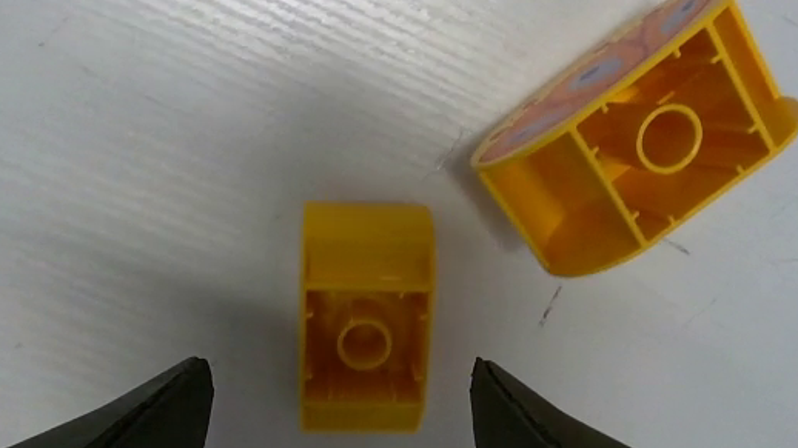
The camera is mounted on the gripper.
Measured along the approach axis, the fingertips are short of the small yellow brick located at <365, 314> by 9mm.
